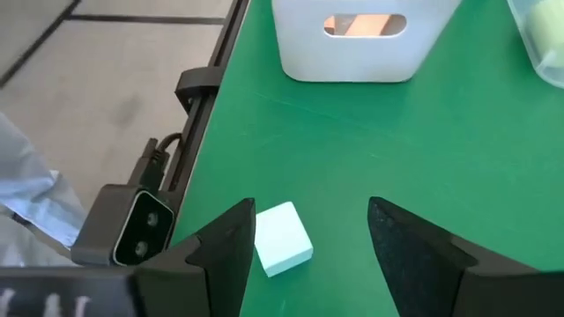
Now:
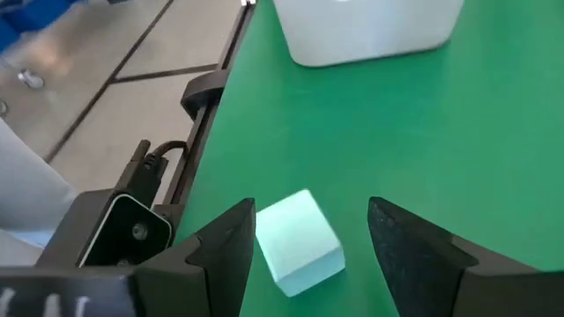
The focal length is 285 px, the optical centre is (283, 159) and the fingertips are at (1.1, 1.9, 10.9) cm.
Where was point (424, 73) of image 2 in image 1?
[390, 103]
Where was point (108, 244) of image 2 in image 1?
[132, 232]
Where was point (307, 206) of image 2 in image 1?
[290, 216]
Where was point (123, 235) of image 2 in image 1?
[141, 223]
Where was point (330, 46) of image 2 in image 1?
[317, 66]
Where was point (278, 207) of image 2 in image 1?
[268, 213]
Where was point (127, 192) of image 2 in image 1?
[145, 189]
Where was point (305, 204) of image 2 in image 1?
[288, 212]
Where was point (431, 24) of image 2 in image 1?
[399, 66]
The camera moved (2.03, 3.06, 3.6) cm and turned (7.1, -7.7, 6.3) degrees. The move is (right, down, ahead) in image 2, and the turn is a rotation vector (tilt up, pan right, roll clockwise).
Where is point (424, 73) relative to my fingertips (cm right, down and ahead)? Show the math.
Same point in image 1: (390, 103)
Lens distortion: small
Without the rotation = (390, 103) rotated by (-7.1, 7.7, -6.3) degrees = (428, 123)
Parallax in y = 123 - 73 = 50 px
Pixels from centre = 123 - 159 = -36 px
Depth = (focal length · move down - pixels from centre · move ahead) / parallax = (285 · 3.06 - (-36) · 3.6) / 50 = (872.1 - (-129.6)) / 50 = 1001.7 / 50 = 20.0 cm
Right of the camera = (x - centre x) · depth / focal length = (424 - 283) · 20.0 / 285 = 9.9 cm
Down from the camera = (y - centre y) · depth / focal length = (73 - 159) · 20.0 / 285 = -6.0 cm
Offset = (right, down, depth) - fingertips = (9.9, -6.0, 20.0) - (1.1, 1.9, 10.9) = (8.8, -7.9, 9.1) cm
Would the fingertips close on that exact spot? no
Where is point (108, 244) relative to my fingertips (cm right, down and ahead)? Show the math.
Same point in image 1: (132, 232)
Lens distortion: small
Without the rotation = (132, 232) rotated by (-7.1, 7.7, -6.3) degrees = (183, 280)
Parallax in x = 183 - 108 = 75 px
Pixels from centre = 183 - 283 = -100 px
Depth = (focal length · move right - pixels from centre · move ahead) / parallax = (285 · 2.03 - (-100) · 3.6) / 75 = (578.55 - (-360)) / 75 = 938.55 / 75 = 12.5 cm
Right of the camera = (x - centre x) · depth / focal length = (108 - 283) · 12.5 / 285 = -7.7 cm
Down from the camera = (y - centre y) · depth / focal length = (244 - 159) · 12.5 / 285 = 3.7 cm
Offset = (right, down, depth) - fingertips = (-7.7, 3.7, 12.5) - (1.1, 1.9, 10.9) = (-8.8, 1.8, 1.6) cm
Would the fingertips close on that exact spot? no
